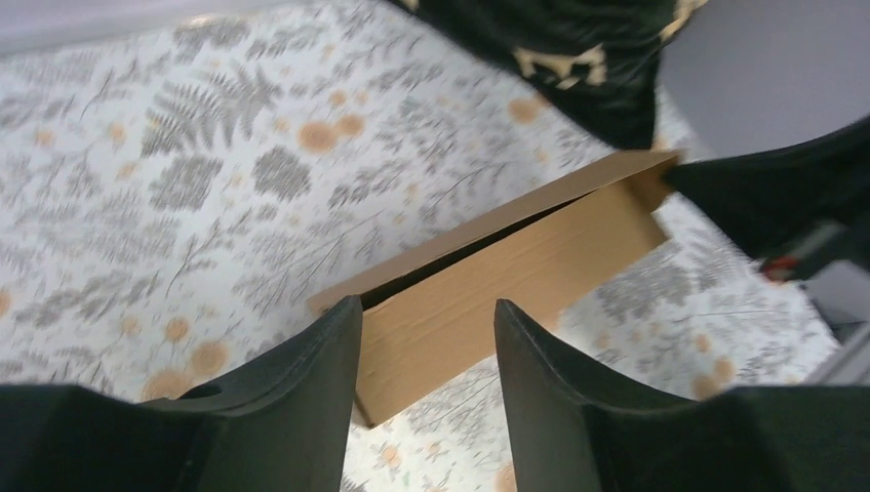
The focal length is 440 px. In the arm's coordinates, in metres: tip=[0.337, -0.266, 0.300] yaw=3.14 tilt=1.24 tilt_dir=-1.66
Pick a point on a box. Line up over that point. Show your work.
Box: pixel (529, 255)
Spot straight below the gripper: (380, 351)
Gap right in the image ≈ 0.096 m
Gap up in the image ≈ 0.066 m
Image right, in the arm's axes = (cos(yaw), sin(yaw)) = (cos(3.14), sin(3.14)) = (-1.000, 0.002)
Image up, in the arm's axes = (-sin(yaw), cos(yaw)) = (-0.002, -1.000)
Move = gap right · image right + gap up · image up = 0.096 · (-1.000, 0.002) + 0.066 · (-0.002, -1.000) = (-0.096, -0.066) m
New position = tip + move = (0.337, -0.266) + (-0.096, -0.066) = (0.241, -0.332) m
Length of the move = √((-0.096)² + (-0.066)²) = 0.116 m
Lined up already (within 0.02 m)? 0.116 ≥ 0.02, so no
